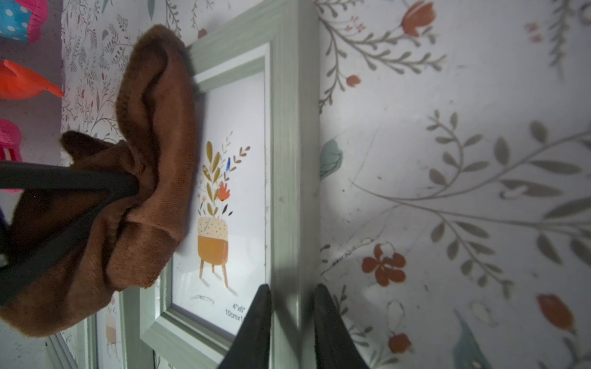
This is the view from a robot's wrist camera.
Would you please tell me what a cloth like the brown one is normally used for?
It is normally used for wiping or drying surfaces.
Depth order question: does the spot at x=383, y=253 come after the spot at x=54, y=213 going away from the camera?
nope
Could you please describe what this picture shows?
Dark gripper fingers are at the edge of a pale picture frame on a floral-patterned surface, while another dark gripper holds a brown cloth over the frame.
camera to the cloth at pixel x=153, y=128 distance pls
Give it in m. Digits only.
0.135
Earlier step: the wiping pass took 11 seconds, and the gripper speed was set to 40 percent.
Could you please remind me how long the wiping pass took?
The wiping pass took 11 seconds.
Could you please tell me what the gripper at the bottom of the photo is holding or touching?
The edge of a picture frame.
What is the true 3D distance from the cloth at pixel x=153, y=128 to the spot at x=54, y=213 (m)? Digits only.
0.074
